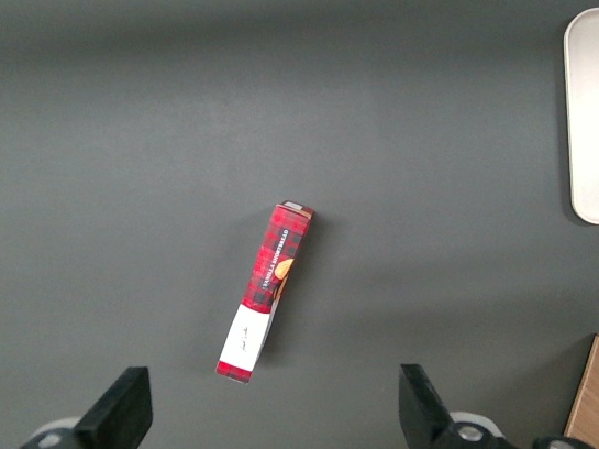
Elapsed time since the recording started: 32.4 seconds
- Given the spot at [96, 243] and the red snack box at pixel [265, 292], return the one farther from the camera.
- The spot at [96, 243].
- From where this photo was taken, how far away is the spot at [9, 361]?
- 593 mm.
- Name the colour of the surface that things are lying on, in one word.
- Gray
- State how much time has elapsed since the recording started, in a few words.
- 32.4 seconds
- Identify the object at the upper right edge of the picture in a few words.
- A white tray with rounded corners
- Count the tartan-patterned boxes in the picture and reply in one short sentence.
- There is one tartan-patterned box.
